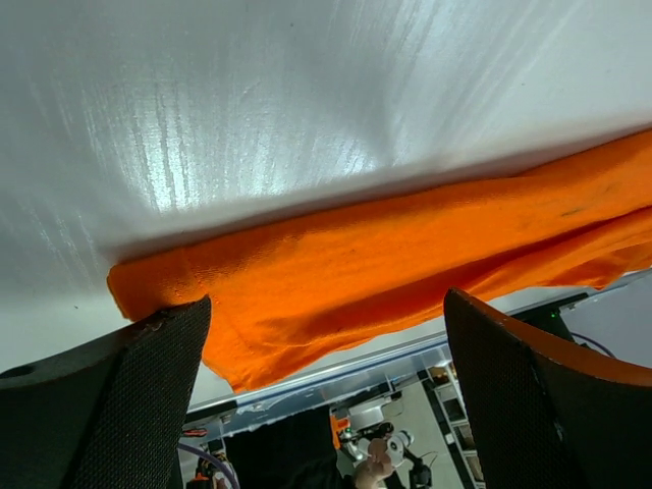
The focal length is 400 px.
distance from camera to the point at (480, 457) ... 11 cm
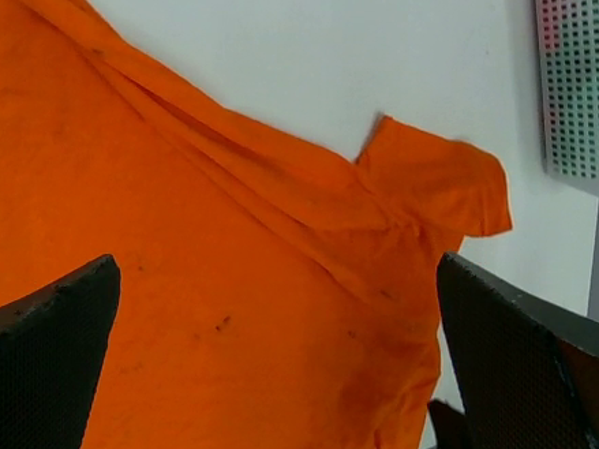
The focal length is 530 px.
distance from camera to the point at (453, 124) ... 61 cm
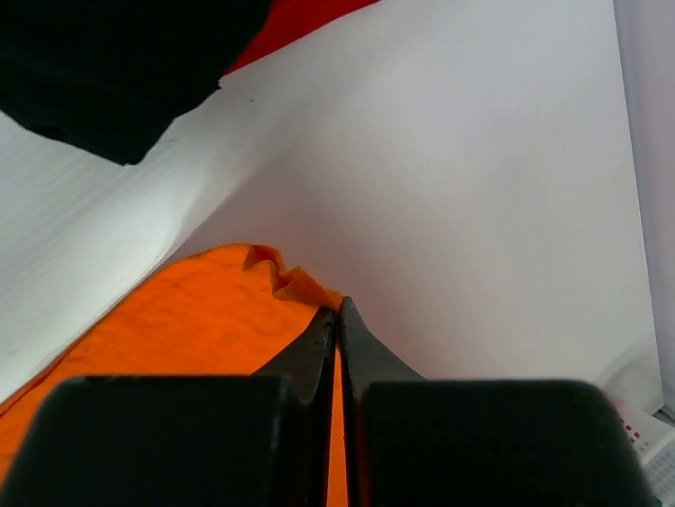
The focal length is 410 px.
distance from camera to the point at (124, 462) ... 3 cm
